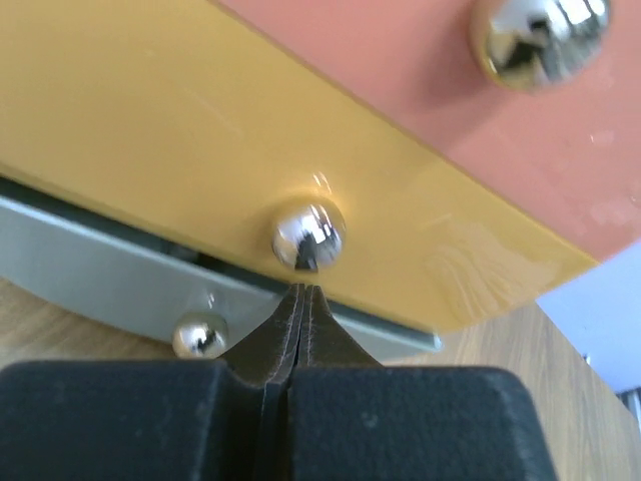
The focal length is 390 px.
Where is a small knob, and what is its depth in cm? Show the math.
Location: (307, 239)
Endpoints: (273, 235), (345, 235)
Size in pixels = 345 − 273 = 72 px
Actual size ≈ 2.1 cm
Depth = focal length × actual size / size in pixels = 390 × 2.1 / 72 = 11.4 cm
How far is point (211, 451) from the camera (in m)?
0.038
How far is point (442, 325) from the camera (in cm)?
17.7
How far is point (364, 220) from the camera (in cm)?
12.1
